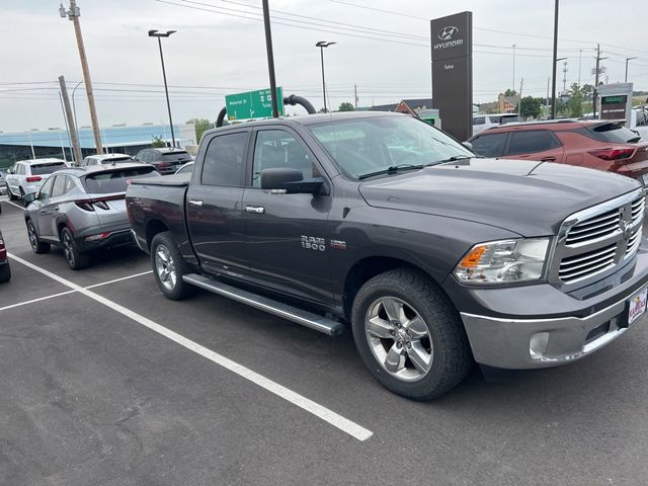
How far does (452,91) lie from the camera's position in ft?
65.6

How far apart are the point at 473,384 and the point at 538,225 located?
139 centimetres

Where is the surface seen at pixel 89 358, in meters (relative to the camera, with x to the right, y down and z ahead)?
(-2.15, 1.07, 4.86)

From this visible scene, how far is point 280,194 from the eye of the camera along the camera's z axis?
425 cm

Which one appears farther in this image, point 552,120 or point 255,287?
point 552,120

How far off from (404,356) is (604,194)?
164cm

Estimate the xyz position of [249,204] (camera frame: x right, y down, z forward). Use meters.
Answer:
(-0.65, -0.34, 4.63)

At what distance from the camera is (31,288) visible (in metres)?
7.72

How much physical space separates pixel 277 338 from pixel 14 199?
2254 cm

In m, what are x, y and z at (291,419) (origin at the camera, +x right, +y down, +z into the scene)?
(-0.22, 1.18, 3.53)

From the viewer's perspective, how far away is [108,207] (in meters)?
8.33

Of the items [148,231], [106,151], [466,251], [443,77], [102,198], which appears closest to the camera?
[466,251]

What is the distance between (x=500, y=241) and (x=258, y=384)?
7.08ft

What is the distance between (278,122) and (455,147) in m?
1.63

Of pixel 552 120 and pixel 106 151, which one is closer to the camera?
pixel 552 120

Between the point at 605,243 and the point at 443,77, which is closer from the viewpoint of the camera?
the point at 605,243

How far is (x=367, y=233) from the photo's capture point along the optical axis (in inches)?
140

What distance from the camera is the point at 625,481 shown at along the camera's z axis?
2670 millimetres

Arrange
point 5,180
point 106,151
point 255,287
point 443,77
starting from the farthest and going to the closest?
point 106,151
point 5,180
point 443,77
point 255,287

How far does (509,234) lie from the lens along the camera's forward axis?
9.71ft

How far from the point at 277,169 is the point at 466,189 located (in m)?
1.34

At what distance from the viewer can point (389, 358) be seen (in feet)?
12.0

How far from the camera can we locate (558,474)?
277cm
